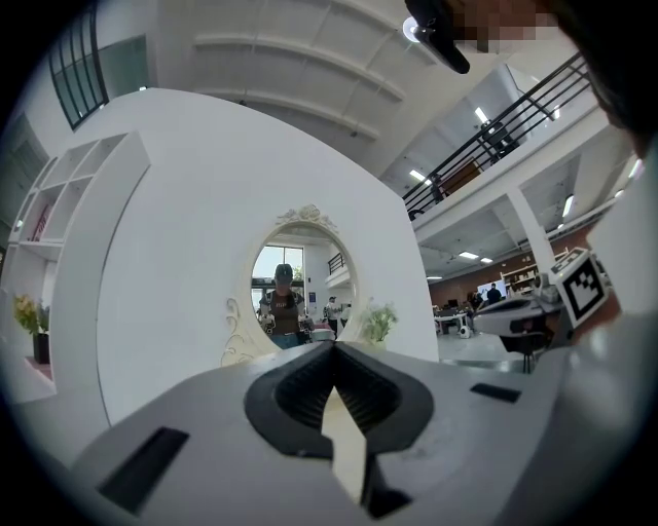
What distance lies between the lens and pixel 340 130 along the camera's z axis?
372.5 centimetres

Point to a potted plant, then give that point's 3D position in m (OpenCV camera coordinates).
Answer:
(378, 321), at (0.197, 0.231, 0.585)

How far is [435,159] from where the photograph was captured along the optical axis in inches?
154.41

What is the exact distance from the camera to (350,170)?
3.539ft

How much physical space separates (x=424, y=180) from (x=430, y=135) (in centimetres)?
188.7

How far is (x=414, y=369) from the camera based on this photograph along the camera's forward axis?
2.49 inches

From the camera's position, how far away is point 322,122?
3.45 m

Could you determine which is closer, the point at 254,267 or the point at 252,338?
the point at 252,338

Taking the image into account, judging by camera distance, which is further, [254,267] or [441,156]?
[441,156]

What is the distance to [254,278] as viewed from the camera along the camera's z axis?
1.797 feet

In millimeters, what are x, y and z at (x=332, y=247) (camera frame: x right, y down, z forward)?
(14, -83, 758)

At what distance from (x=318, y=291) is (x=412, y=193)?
12.727ft

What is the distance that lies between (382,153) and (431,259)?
360.1cm

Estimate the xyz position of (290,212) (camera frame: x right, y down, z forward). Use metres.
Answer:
(-0.179, -0.235, 0.670)

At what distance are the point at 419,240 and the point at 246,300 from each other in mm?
3462

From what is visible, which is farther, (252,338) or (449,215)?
(449,215)

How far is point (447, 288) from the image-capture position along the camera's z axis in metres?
5.68

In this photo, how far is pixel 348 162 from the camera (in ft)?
3.65
